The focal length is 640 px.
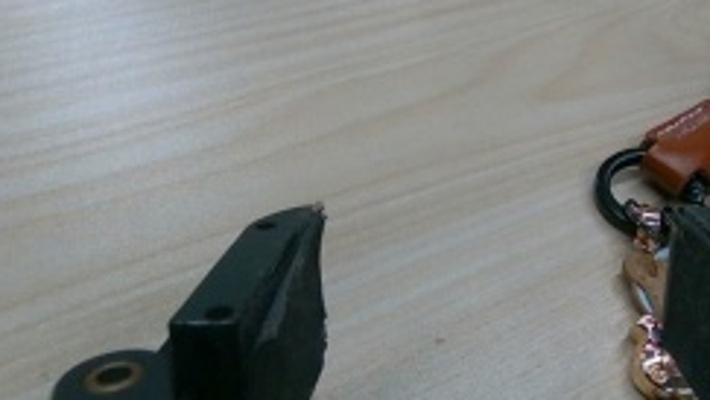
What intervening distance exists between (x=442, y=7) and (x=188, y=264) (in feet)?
0.421

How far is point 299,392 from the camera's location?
0.284 ft

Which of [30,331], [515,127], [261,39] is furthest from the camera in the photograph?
[261,39]

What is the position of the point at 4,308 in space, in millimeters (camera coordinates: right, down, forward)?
(-69, 22, 137)

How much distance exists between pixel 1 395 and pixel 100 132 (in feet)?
0.232

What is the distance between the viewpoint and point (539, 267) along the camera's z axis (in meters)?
0.146

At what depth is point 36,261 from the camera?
0.476 ft

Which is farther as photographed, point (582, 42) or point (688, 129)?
point (582, 42)

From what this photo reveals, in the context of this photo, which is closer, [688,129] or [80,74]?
[688,129]

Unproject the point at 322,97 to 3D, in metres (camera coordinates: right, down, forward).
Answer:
(-0.008, -0.029, 0.184)

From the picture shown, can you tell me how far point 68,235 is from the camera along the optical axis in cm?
15.0

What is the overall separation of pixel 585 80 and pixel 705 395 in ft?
0.437

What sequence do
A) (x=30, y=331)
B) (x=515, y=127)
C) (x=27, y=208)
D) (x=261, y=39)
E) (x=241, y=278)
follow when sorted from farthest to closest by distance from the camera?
(x=261, y=39) → (x=515, y=127) → (x=27, y=208) → (x=30, y=331) → (x=241, y=278)

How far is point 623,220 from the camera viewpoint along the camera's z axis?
0.150 meters

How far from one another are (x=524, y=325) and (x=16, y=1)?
0.592 feet

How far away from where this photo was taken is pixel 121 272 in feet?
0.470

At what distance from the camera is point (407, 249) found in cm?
14.8

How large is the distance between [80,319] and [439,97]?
109 mm

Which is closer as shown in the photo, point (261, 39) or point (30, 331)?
point (30, 331)

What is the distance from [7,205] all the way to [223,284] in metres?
0.100

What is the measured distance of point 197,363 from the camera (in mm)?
70

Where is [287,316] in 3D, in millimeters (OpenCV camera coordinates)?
(-8, 15, 81)

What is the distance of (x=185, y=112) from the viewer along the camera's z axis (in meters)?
0.178
